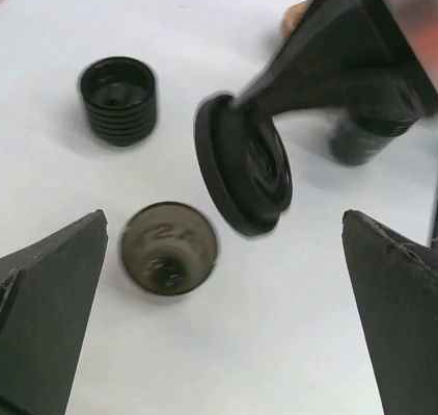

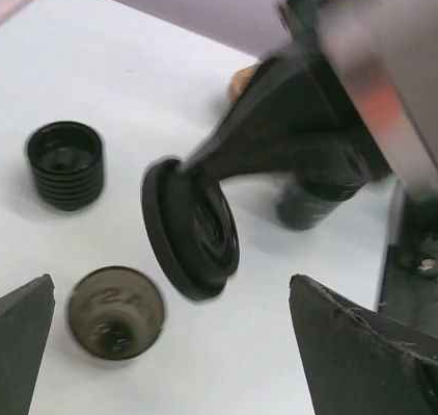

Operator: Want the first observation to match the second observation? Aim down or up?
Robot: up
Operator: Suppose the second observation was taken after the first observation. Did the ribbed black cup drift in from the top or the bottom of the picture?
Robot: the top
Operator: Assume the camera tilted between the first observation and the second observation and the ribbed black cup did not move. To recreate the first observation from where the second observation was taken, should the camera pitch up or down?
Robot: down
